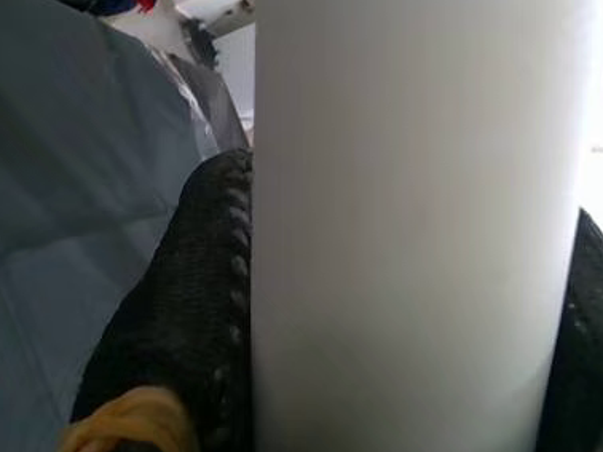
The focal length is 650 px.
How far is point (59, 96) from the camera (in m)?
0.33
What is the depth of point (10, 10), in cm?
31.5
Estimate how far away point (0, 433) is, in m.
0.20
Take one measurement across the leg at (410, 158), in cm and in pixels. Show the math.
Actual span ≈ 2.9 cm
Edge pixels: (255, 156), (580, 161)
Apparent span = √((580 - 255)² + (161 - 156)²) = 325 px
